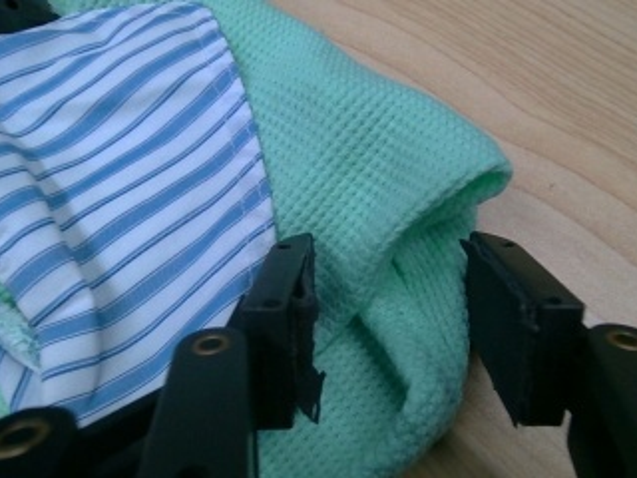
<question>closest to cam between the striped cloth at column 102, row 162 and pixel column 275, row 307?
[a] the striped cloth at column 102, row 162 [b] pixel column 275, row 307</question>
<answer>b</answer>
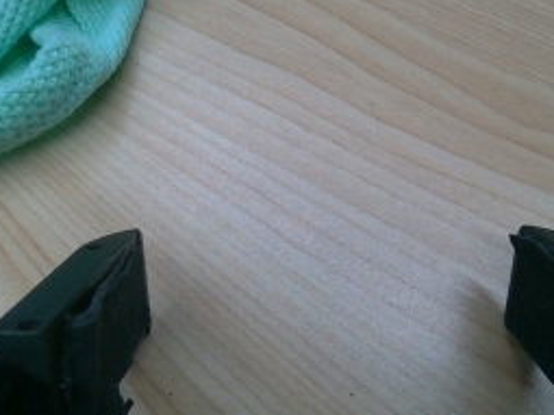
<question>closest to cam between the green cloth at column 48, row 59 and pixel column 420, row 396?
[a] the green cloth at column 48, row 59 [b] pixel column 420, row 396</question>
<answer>b</answer>
